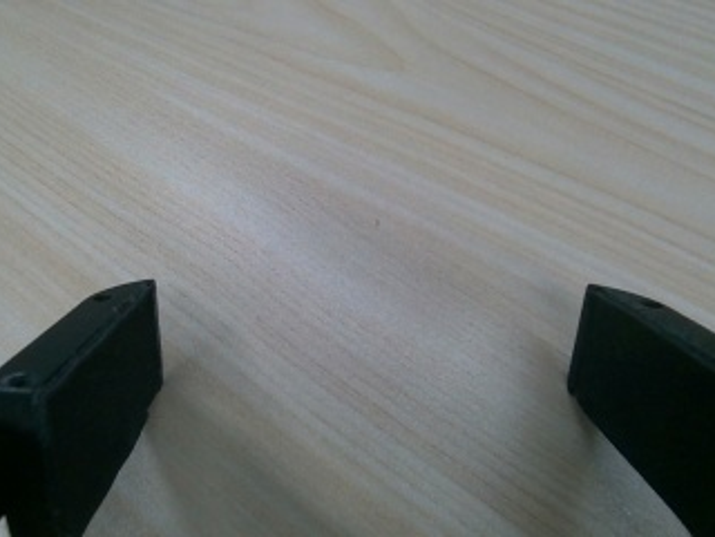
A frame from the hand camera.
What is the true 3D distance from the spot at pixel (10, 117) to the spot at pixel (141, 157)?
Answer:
4.3 cm
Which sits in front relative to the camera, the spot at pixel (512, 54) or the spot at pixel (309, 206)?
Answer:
the spot at pixel (309, 206)
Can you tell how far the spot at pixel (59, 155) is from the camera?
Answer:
12.4 cm
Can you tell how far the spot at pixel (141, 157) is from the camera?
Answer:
12.5 cm
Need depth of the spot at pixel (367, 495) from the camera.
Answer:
9.2 cm
